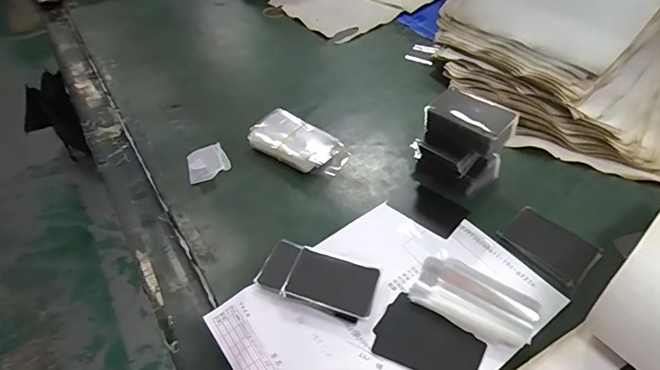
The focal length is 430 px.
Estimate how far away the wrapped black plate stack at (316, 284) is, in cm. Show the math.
Endpoints: (264, 262), (374, 296)
Actual span ≈ 11.9 cm
Span in pixels = √((374 − 264)² + (296 − 262)²) = 115 px
Distance = focal length × actual span / span in pixels = 430 × 11.9 / 115 = 44.5 cm
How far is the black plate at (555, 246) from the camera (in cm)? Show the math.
Endpoints: (513, 217), (588, 272)
Actual span ≈ 10.2 cm
Span in pixels = √((588 − 513)² + (272 − 217)²) = 93 px
Distance = focal length × actual span / span in pixels = 430 × 10.2 / 93 = 47.2 cm
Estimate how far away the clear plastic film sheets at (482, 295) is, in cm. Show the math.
Endpoints: (420, 274), (533, 333)
Actual span ≈ 12.6 cm
Span in pixels = √((533 − 420)² + (333 − 274)²) = 127 px
Distance = focal length × actual span / span in pixels = 430 × 12.6 / 127 = 42.7 cm
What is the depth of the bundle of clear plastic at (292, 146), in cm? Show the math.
Endpoints: (256, 123), (343, 165)
Actual span ≈ 13.1 cm
Span in pixels = √((343 − 256)² + (165 − 123)²) = 97 px
Distance = focal length × actual span / span in pixels = 430 × 13.1 / 97 = 58.1 cm
